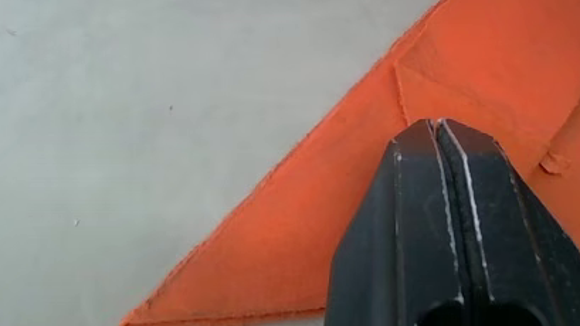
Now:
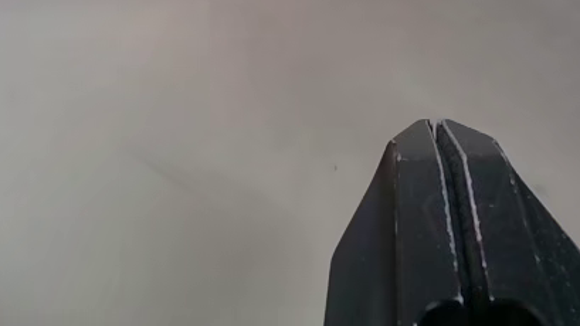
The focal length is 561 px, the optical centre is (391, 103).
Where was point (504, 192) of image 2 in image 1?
on the gripper
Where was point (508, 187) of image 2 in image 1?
on the gripper
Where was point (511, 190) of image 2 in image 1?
on the gripper
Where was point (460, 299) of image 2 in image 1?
on the gripper
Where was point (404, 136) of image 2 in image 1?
on the gripper
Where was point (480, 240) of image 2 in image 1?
on the gripper
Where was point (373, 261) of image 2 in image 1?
on the gripper
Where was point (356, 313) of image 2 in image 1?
on the gripper
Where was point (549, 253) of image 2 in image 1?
on the gripper
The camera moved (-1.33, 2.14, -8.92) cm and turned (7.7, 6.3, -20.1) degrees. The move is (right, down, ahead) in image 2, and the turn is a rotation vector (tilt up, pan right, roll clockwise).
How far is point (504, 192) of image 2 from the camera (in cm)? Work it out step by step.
Same point in image 1: it moves with the camera, so can't triangulate
Depth by eye ≈ 7.1 cm
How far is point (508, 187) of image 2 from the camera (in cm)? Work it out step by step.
Same point in image 1: it moves with the camera, so can't triangulate
Depth by eye ≈ 7.2 cm
